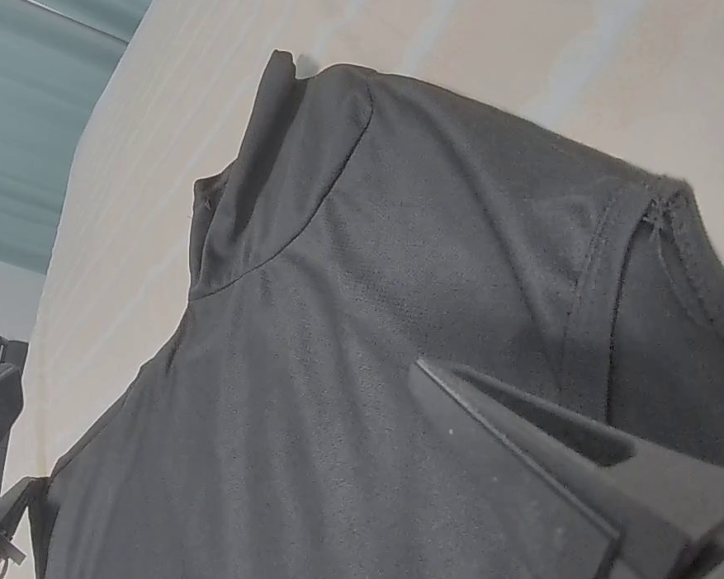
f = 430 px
- shallower of the point at (485, 32) and the point at (414, 40): point at (485, 32)
- distance camera to the point at (220, 435) (mm): 231
- the point at (287, 383) camera distance (mm): 207
- estimated depth of the point at (320, 255) (mm): 210
- farther of the point at (584, 39) and the point at (196, 412): point at (196, 412)
- Euclidean distance the point at (320, 255) to the point at (287, 383) (mm): 63
